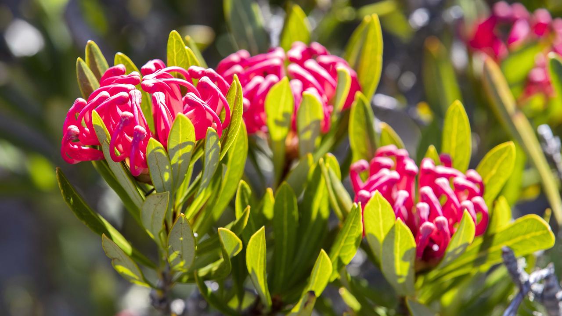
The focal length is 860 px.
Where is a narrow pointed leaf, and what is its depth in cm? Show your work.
Position in the image: (284, 235)
Edge pixels: (280, 289), (286, 184)
Apparent size = √((286 − 280)² + (289 − 184)²) = 105 px
Actual size ≈ 4.5 cm
Distance = focal length × actual size / apparent size = 860 × 4.5 / 105 = 36.9 cm
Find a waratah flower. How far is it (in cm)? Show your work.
Position in the image: (133, 118)
Edge pixels: (62, 137), (228, 85)
Apparent size = √((228 − 62)² + (137 − 85)²) = 174 px
Actual size ≈ 6.5 cm
Distance = focal length × actual size / apparent size = 860 × 6.5 / 174 = 32.1 cm
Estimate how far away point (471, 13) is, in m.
0.542
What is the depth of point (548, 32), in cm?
49.7
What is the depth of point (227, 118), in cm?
32.7
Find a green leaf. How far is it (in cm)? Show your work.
Position in the image: (493, 244)
Edge pixels: (427, 278), (548, 225)
Apparent size = √((548 − 427)² + (278 − 225)²) = 132 px
Actual size ≈ 5.5 cm
Distance = focal length × actual size / apparent size = 860 × 5.5 / 132 = 35.8 cm
